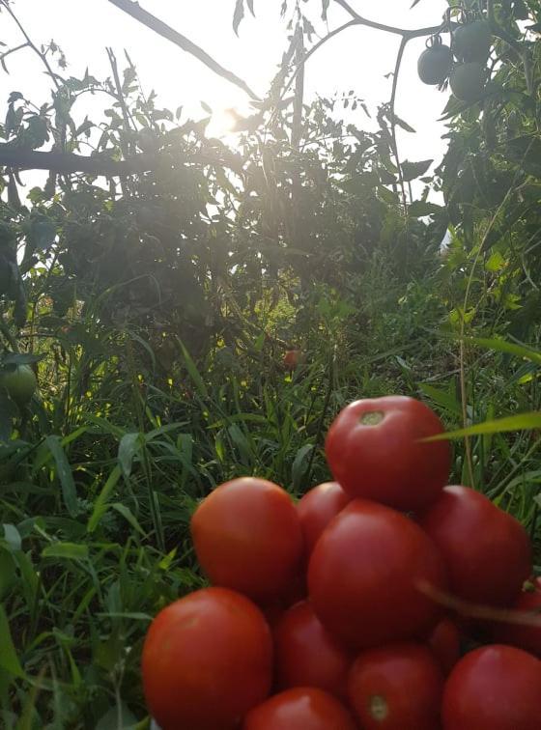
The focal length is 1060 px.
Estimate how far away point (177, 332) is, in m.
1.96
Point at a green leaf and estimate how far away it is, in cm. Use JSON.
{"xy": [64, 474], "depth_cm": 133.2}
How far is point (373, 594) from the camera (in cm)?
99.2
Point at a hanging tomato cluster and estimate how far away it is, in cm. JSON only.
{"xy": [462, 62], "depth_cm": 158.7}
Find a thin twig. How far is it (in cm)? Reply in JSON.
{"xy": [393, 119], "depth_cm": 177.4}
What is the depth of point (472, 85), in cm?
152.7
